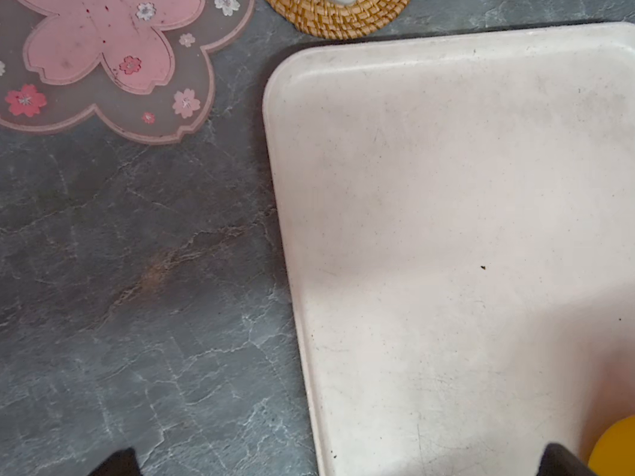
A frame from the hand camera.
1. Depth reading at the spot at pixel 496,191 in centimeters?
23.9cm
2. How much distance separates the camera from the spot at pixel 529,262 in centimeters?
23.5cm
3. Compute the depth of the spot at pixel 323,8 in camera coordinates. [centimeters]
24.3cm
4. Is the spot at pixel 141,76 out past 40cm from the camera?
nope
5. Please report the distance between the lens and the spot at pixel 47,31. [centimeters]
22.7cm
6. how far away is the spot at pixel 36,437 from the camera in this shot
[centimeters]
20.0cm
